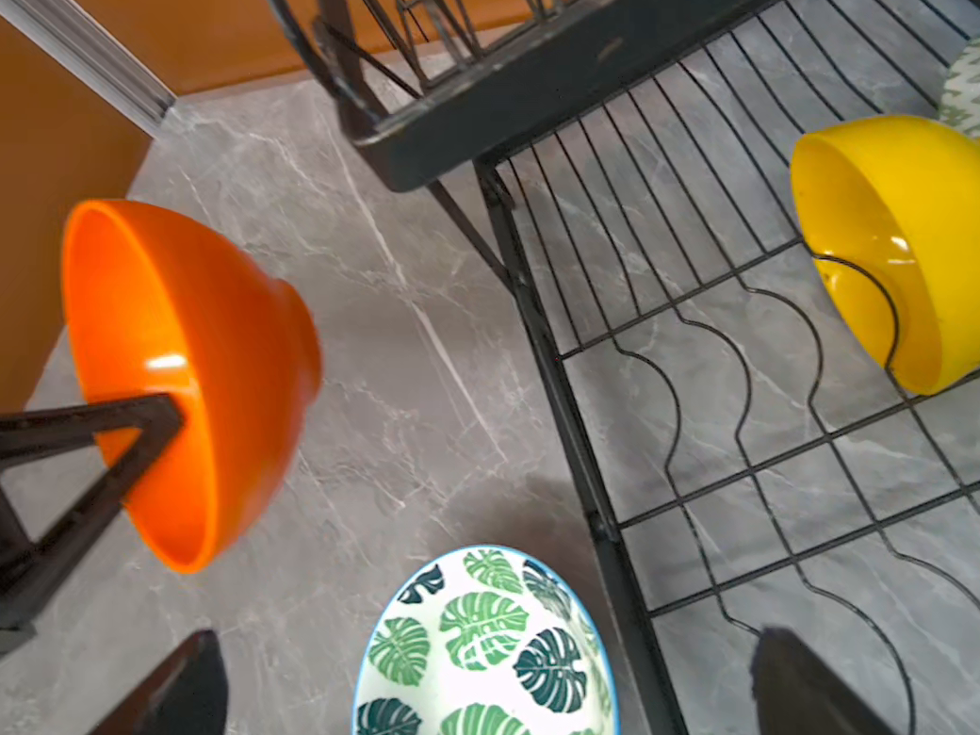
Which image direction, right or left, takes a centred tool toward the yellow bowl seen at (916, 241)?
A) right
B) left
A) right
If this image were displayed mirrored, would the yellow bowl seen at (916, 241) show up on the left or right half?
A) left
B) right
A) left
